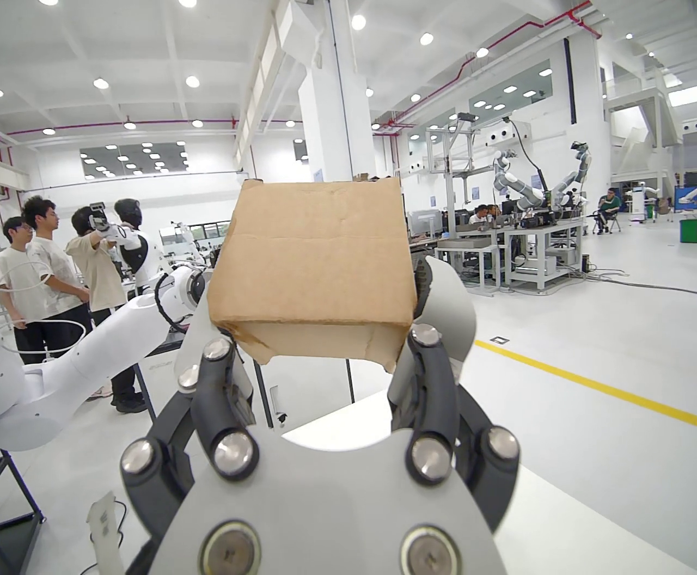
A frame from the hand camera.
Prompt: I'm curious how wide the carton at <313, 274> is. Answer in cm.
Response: 7.9 centimeters.

